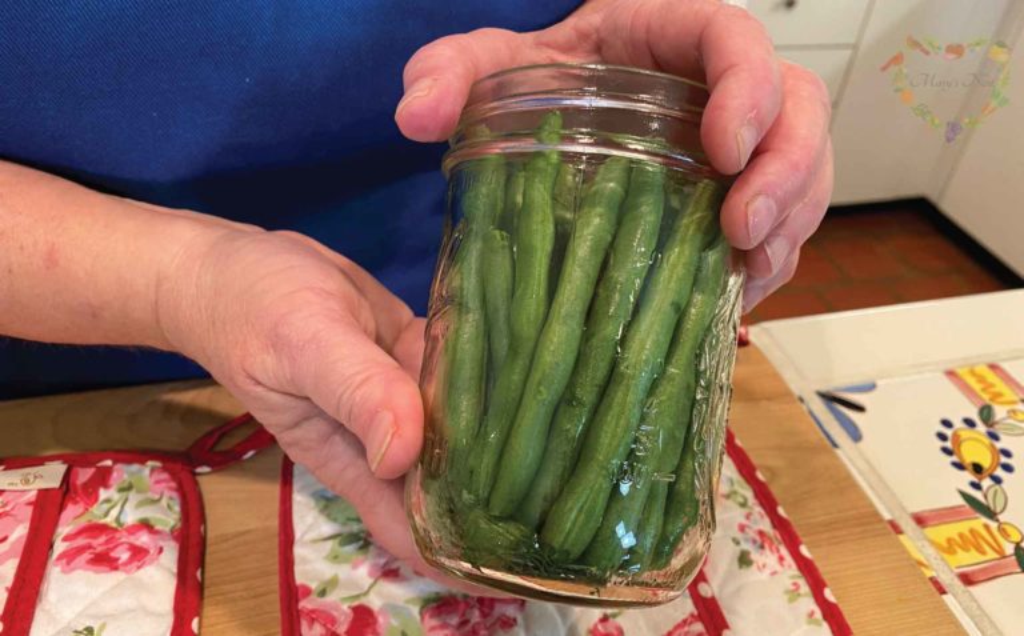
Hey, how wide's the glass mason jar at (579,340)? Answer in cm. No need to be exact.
Just about 7 centimetres.

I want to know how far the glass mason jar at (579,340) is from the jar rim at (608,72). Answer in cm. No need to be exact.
7 centimetres

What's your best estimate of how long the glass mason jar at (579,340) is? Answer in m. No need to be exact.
Around 0.13 metres long.

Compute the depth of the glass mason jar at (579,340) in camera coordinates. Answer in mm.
About 237 millimetres from the camera.

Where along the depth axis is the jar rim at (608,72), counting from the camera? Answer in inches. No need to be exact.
Maybe 10 inches.

